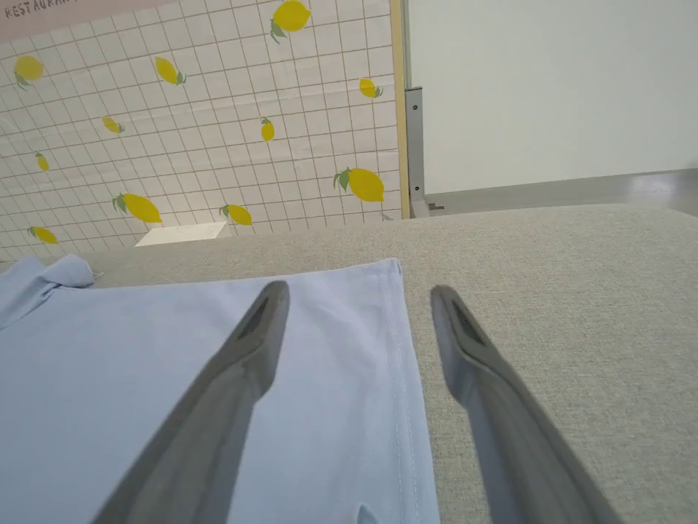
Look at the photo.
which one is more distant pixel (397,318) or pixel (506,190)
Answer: Pixel (506,190)
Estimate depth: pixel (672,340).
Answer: 213mm
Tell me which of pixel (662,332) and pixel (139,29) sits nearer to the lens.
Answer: Pixel (662,332)
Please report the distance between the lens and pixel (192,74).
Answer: 741mm
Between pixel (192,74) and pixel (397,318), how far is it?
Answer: 746mm
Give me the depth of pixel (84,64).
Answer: 735mm
